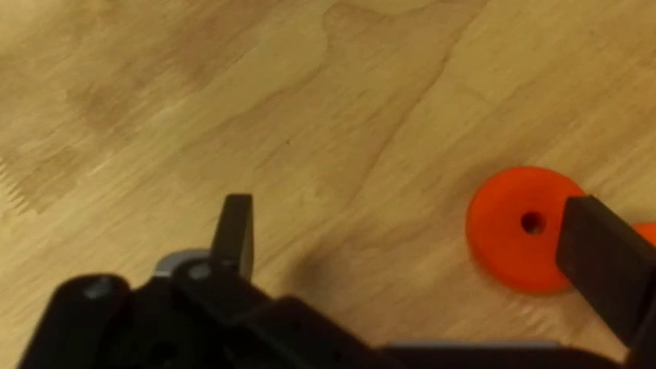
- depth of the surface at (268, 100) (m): 0.202
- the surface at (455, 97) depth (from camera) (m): 0.196
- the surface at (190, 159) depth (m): 0.198
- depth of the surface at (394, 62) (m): 0.203
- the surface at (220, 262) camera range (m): 0.121
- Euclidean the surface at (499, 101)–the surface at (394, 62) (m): 0.038
